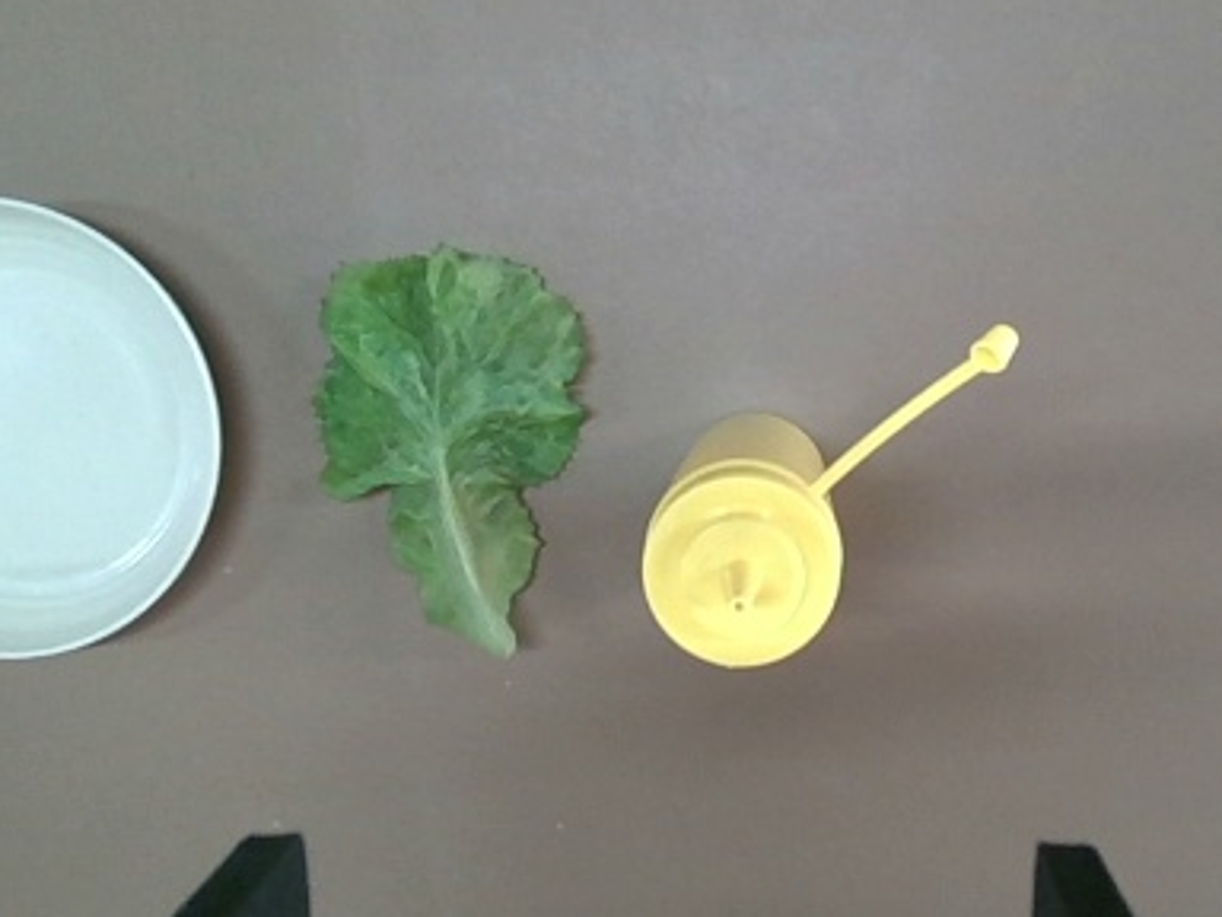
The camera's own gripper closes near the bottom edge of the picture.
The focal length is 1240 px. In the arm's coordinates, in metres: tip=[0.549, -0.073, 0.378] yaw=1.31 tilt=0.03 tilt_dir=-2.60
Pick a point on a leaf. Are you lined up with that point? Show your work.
Leaf: at (450, 412)
Spot straight below the gripper: (740, 559)
Gap right in the picture ~ -0.128 m
Gap up in the picture ~ 0.034 m
Picture right, in the arm's axes = (cos(yaw), sin(yaw)) = (cos(1.31), sin(1.31)) = (0.258, 0.966)
Picture up, in the arm's axes = (-sin(yaw), cos(yaw)) = (-0.966, 0.258)
Move = gap right * picture right + gap up * picture up = -0.128 * (0.258, 0.966) + 0.034 * (-0.966, 0.258) = (-0.066, -0.115) m
Goal = tip + move = (0.549, -0.073) + (-0.066, -0.115) = (0.483, -0.188) m
Length of the move = sqrt((-0.066)**2 + (-0.115)**2) = 0.133 m
Lined up (within 0.02 m)? 0.133 >= 0.02, so no
